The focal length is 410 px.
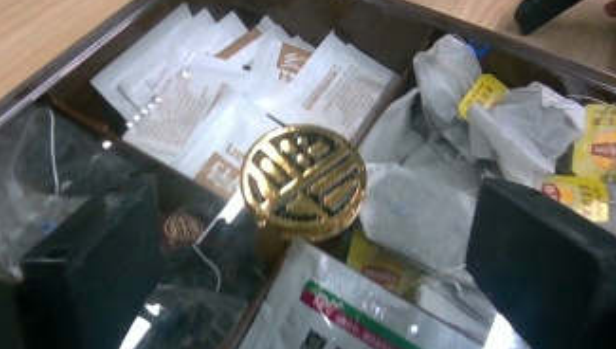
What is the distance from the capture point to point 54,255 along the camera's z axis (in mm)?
63

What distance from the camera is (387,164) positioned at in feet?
0.552

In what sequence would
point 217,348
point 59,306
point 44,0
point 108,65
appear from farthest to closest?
point 44,0, point 108,65, point 217,348, point 59,306

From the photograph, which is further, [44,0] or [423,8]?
[44,0]

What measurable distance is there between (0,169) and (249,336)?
0.112 m

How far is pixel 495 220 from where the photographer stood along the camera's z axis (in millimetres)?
91

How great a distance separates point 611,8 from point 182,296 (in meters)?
0.315

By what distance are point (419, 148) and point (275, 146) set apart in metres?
0.100

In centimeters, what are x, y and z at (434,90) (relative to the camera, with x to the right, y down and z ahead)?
(5.5, -3.7, 18.5)

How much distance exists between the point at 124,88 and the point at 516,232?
7.05 inches

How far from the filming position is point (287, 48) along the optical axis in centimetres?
21.7

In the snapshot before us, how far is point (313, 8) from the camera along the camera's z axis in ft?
0.727

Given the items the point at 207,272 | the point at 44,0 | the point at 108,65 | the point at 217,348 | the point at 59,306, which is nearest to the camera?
the point at 59,306

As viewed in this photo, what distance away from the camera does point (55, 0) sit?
0.291m

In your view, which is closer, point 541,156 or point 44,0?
point 541,156

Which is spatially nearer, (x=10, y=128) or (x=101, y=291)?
(x=101, y=291)

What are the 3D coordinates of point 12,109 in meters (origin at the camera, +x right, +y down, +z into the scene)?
(-0.117, -0.026, 0.154)

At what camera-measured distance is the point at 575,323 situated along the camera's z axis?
0.070 meters

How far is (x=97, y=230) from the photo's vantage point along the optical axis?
0.070 meters

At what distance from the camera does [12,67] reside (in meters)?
0.252

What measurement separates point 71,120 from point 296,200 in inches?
4.62

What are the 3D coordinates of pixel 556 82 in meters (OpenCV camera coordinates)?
(0.105, -0.039, 0.183)
